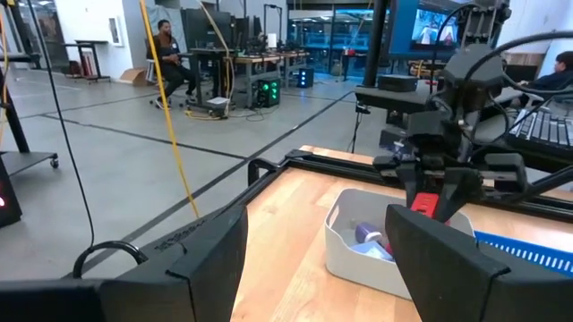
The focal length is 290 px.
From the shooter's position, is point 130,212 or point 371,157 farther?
point 130,212

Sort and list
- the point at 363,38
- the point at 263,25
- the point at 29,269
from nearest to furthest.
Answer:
the point at 29,269
the point at 263,25
the point at 363,38

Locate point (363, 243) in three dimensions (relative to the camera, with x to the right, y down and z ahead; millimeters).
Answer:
(115, 124, 450)

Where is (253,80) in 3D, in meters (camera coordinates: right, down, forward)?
(-0.565, -1.355, 4.674)

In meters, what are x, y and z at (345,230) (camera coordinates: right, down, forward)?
(0.098, 0.116, 0.505)

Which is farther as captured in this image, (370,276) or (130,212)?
(130,212)

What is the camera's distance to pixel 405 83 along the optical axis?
3.512 ft

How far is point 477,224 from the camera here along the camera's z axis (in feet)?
1.813

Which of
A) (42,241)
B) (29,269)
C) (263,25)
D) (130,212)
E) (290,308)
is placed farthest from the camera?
(263,25)

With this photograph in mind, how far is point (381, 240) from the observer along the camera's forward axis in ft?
1.495

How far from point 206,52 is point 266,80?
3.900 ft

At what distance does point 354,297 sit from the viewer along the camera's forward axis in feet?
1.275

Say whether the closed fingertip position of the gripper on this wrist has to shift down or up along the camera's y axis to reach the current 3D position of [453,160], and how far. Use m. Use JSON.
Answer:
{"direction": "up", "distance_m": 0.023}

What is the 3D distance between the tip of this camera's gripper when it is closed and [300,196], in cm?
52.4

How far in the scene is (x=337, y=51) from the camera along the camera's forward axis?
5.684 metres

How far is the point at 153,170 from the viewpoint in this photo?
2627 millimetres

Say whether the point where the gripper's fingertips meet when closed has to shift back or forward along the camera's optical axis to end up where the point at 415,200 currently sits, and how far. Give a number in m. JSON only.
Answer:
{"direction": "forward", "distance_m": 0.259}

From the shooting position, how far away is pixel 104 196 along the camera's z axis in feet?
7.169

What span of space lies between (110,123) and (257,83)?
7.293 ft

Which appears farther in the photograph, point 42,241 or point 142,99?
point 142,99

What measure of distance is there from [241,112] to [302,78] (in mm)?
1806

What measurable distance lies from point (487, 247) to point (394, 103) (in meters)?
1.071

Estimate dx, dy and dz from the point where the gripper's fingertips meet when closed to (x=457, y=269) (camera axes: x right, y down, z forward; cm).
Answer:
(3.0, 0.6, -4.2)

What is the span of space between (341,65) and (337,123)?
7.021 feet

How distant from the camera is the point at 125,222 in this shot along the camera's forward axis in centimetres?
189.9

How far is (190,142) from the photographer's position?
3.304 m
